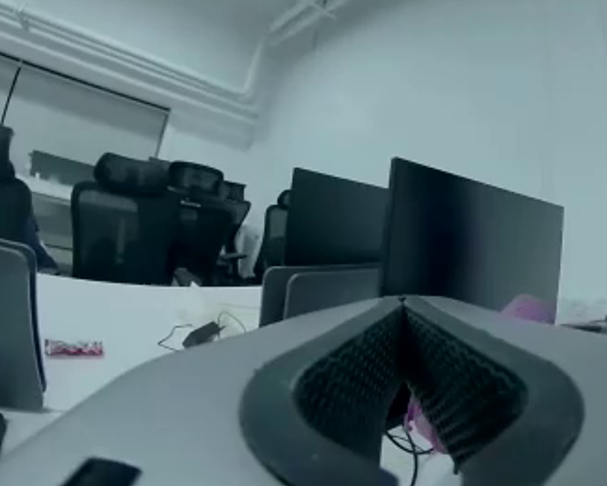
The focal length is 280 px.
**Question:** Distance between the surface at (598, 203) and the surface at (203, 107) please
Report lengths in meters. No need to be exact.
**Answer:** Around 3.70 m.

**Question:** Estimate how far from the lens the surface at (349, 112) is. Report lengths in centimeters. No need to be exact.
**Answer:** It's roughly 209 cm from the lens.

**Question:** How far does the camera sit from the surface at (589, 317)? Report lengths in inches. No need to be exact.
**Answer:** It's roughly 25 in from the lens.

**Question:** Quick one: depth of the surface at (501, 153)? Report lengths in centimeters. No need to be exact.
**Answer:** Its depth is about 107 cm.

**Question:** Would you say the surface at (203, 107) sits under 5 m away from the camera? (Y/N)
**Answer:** Y.

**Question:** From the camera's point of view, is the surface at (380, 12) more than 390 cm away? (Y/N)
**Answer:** N.

